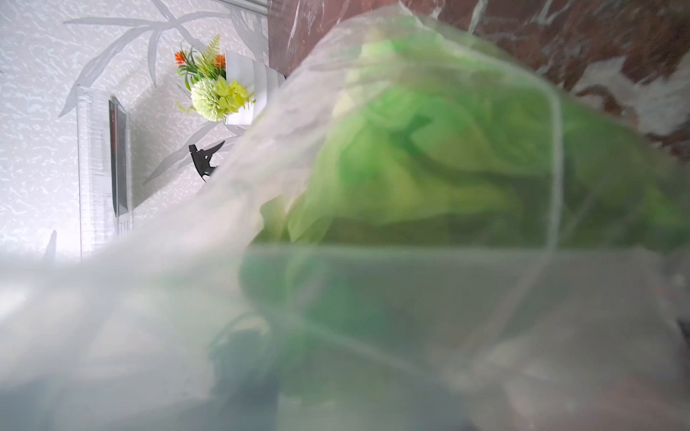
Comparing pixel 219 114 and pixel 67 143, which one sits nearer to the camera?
pixel 219 114

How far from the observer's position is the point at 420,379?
7.8 cm

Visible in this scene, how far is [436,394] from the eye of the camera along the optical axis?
0.07 meters

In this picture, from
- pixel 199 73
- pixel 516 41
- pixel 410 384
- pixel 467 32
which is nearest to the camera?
pixel 410 384

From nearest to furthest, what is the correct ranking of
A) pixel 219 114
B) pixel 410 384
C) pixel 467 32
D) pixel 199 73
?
1. pixel 410 384
2. pixel 467 32
3. pixel 219 114
4. pixel 199 73

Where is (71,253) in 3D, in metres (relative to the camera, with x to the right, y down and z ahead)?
(-0.613, 0.077, 0.555)

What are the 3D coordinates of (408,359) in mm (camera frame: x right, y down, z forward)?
(24, 45, 82)

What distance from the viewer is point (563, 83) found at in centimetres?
11.2

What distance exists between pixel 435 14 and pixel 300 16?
1.102ft

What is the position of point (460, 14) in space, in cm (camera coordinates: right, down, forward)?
(7.9, -12.2, 15.6)

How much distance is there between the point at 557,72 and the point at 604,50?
1.5cm

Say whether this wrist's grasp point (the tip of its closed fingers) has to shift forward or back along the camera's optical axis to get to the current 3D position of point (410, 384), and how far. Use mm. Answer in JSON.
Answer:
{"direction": "back", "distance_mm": 17}

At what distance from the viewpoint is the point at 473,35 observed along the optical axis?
0.15 m

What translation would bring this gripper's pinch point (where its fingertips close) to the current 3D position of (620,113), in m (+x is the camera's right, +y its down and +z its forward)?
(0.113, -0.089, 0.002)

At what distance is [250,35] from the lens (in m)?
0.69

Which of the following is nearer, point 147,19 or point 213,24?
point 147,19

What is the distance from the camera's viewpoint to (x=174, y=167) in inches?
25.05

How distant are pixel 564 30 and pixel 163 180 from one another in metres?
0.76

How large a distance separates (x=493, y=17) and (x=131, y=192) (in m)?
0.76

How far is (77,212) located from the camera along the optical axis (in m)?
0.56

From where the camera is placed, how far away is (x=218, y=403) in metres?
0.10

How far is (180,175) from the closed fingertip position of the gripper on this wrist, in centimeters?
70.7

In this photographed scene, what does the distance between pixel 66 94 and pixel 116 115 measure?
0.16m

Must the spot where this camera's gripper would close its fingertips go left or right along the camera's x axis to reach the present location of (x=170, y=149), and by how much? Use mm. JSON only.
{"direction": "left", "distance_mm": 436}

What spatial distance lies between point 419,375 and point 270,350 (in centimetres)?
5.5

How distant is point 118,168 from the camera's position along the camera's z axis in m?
0.51

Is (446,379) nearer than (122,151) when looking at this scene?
Yes
